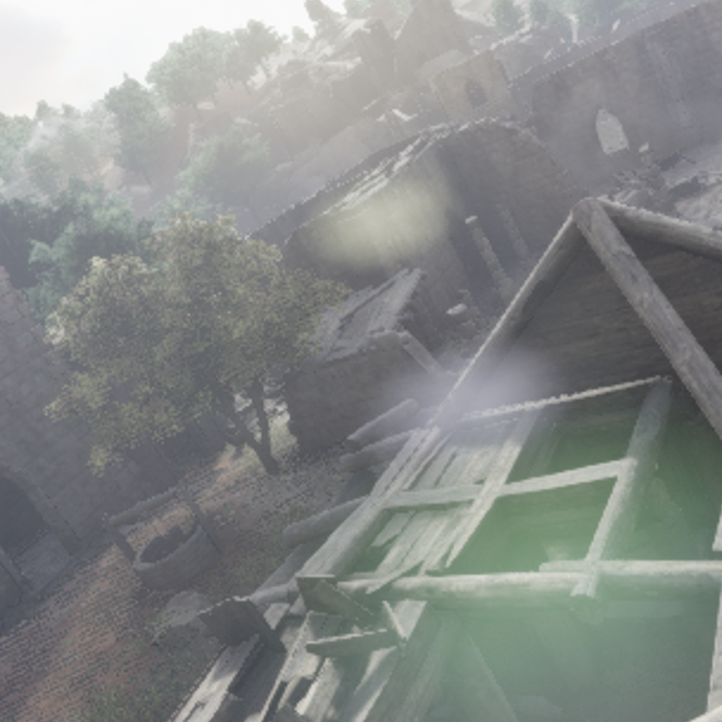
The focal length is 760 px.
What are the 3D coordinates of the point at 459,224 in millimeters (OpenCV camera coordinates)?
(4995, -6869, 37092)

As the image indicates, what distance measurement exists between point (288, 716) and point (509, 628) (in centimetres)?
685

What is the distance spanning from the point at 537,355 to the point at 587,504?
3146 millimetres

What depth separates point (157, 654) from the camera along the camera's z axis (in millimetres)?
16062

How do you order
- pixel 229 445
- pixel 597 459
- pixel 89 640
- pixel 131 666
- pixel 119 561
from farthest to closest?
pixel 229 445, pixel 119 561, pixel 89 640, pixel 131 666, pixel 597 459

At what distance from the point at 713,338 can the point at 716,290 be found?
793 mm

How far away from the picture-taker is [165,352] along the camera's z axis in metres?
18.2

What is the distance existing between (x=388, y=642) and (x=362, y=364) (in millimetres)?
11414

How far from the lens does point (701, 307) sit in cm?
1106

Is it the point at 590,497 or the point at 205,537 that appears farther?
the point at 205,537

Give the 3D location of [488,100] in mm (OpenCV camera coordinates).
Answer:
(12133, -24664, 69257)

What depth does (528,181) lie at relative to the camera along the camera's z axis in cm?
3604

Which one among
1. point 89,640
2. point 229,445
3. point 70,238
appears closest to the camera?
point 89,640

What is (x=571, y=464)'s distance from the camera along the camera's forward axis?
1382 cm

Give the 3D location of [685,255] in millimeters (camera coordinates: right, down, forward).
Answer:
(4811, -1575, 10799)

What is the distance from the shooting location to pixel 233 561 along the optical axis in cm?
1887

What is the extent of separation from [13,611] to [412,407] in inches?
505

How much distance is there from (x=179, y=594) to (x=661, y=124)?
3639cm

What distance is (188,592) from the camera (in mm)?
17231

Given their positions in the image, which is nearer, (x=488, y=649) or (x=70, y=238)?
(x=488, y=649)

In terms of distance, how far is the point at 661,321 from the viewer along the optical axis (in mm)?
9679

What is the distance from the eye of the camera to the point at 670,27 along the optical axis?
37971mm

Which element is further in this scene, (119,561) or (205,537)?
(119,561)
